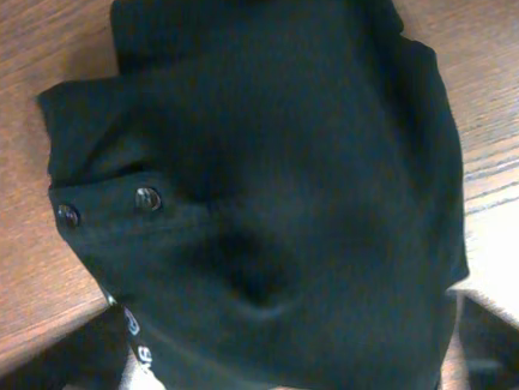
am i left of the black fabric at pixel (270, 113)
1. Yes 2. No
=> 2. No
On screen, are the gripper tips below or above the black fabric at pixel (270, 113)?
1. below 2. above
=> 1. below
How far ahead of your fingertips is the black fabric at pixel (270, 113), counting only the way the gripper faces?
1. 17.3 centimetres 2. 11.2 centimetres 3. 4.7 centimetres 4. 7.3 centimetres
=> 2. 11.2 centimetres
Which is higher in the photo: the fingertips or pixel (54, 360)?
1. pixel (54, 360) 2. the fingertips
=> 2. the fingertips
